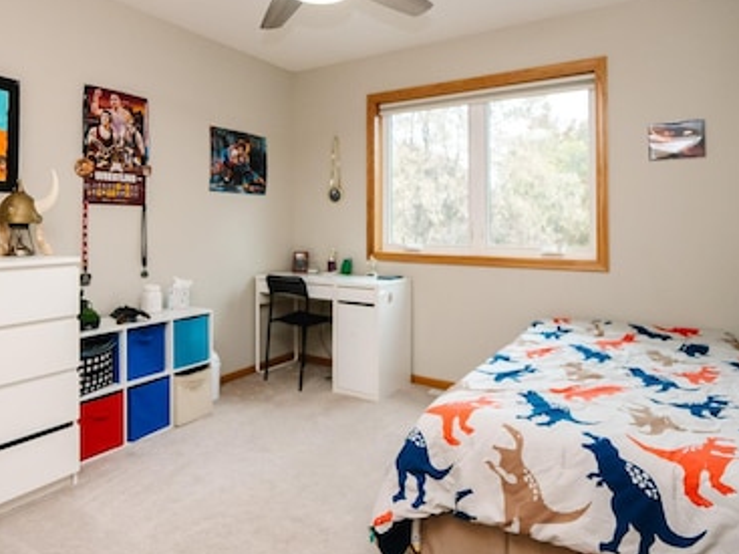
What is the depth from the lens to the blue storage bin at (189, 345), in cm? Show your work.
Opposite edges: (191, 315), (191, 367)
True size parallel to the image plane ≈ 32.0 cm
Apparent size = 367 − 315 = 52 px
Focal length ≈ 540 px
Depth = focal length × true size ÷ apparent size = 540 × 32.0 ÷ 52 = 332.3 cm
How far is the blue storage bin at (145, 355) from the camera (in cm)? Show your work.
Opposite edges: (145, 324), (145, 377)
True size parallel to the image plane ≈ 29.8 cm
Apparent size = 377 − 324 = 53 px
Depth = focal length × true size ÷ apparent size = 540 × 29.8 ÷ 53 = 303.6 cm
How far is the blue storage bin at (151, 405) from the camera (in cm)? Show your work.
Opposite edges: (168, 376), (128, 441)
True size parallel to the image plane ≈ 43.4 cm
Apparent size = √((168 − 128)² + (441 − 376)²) = 76 px
Depth = focal length × true size ÷ apparent size = 540 × 43.4 ÷ 76 = 308.4 cm
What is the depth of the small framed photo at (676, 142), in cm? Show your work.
Opposite edges: (647, 139), (706, 139)
True size parallel to the image plane ≈ 34.5 cm
Apparent size = 706 − 647 = 59 px
Depth = focal length × true size ÷ apparent size = 540 × 34.5 ÷ 59 = 315.8 cm
